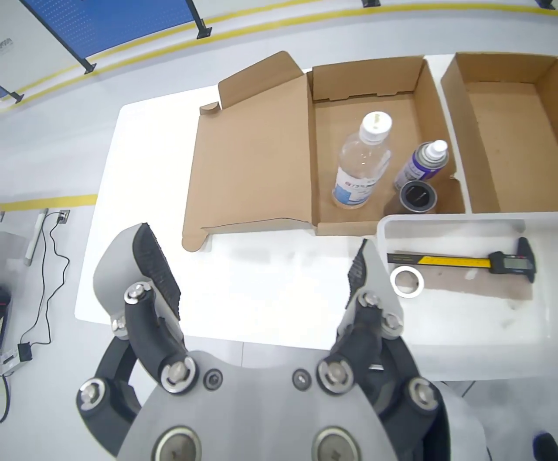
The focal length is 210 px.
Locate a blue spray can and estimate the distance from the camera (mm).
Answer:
(423,164), 282 mm

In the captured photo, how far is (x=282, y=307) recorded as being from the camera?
369mm

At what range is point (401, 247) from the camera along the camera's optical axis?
347 millimetres

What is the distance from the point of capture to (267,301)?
0.377m

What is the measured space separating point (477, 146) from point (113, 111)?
2501 mm

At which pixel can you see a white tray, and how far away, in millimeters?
(457, 217), 255 millimeters

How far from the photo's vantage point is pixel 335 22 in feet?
4.993

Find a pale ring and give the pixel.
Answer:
[406,282]

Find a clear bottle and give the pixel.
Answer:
(363,166)

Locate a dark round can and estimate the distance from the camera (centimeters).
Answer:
(418, 197), 30.9 centimeters

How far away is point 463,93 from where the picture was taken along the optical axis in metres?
0.326

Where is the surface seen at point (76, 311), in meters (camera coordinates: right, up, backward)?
(-0.441, -0.183, -0.463)

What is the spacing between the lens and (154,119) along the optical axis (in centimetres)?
55.0

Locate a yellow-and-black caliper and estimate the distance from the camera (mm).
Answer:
(462,261), 315 mm

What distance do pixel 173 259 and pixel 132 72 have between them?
247.2 centimetres

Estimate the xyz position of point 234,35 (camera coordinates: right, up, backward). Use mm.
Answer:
(-265, 1736, -1745)

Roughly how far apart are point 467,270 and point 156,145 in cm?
69.9

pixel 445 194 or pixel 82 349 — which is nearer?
pixel 445 194

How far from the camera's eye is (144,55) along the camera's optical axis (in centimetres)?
197.4

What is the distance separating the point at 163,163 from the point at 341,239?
1.463 ft

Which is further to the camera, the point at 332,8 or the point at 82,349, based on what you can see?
the point at 332,8

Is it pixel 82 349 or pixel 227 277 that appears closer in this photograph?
pixel 227 277

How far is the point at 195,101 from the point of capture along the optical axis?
0.531 metres
